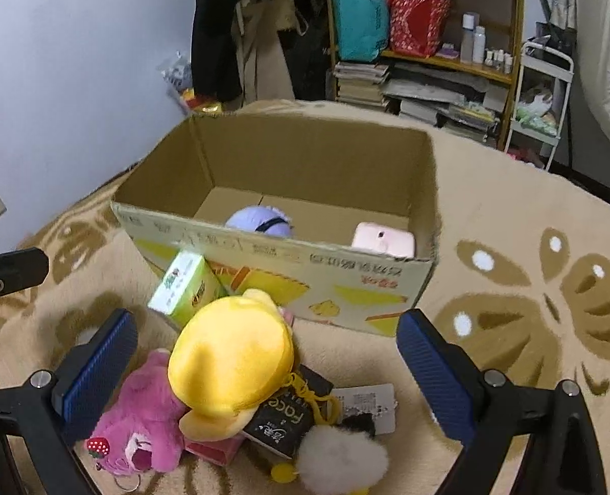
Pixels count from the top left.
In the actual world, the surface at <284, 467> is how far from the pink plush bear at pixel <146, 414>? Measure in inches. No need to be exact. Roughly 4 in in a straight line.
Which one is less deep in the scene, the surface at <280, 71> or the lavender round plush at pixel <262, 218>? The lavender round plush at pixel <262, 218> is the nearer one.
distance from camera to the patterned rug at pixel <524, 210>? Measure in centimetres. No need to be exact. That's 35 cm.
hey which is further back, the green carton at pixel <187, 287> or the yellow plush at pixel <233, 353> That's the green carton.
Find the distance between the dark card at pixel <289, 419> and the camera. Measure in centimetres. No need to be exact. Looks like 19 cm.
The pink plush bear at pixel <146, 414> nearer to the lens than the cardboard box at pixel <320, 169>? Yes.
